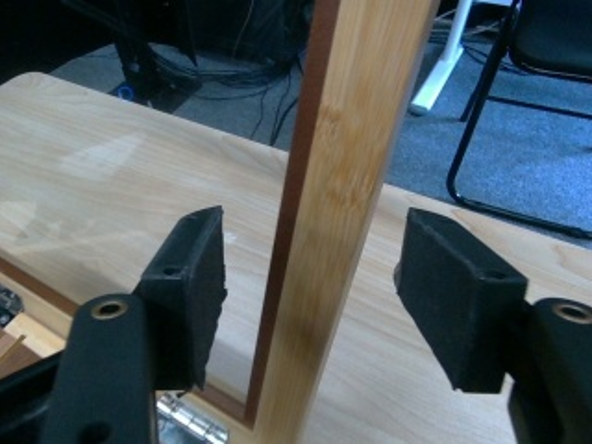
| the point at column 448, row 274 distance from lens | 82 millimetres |
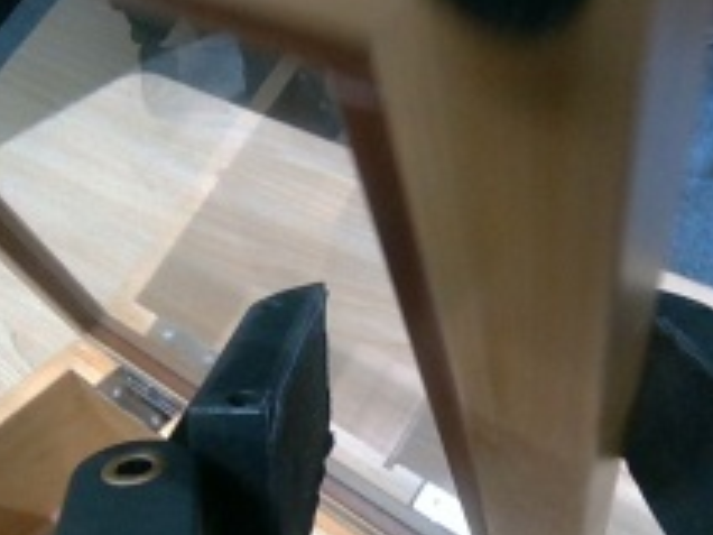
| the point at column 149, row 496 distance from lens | 64 millimetres |
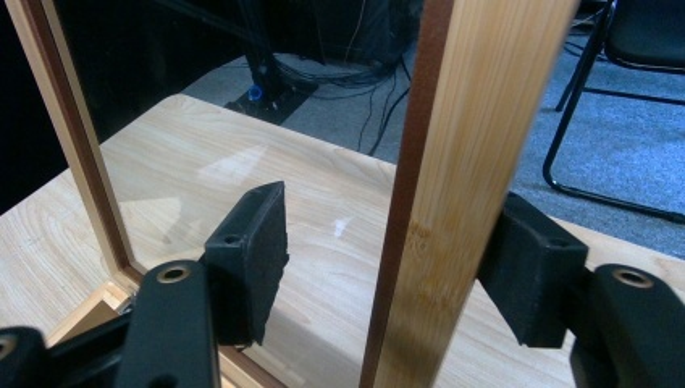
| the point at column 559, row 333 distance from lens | 74 millimetres |
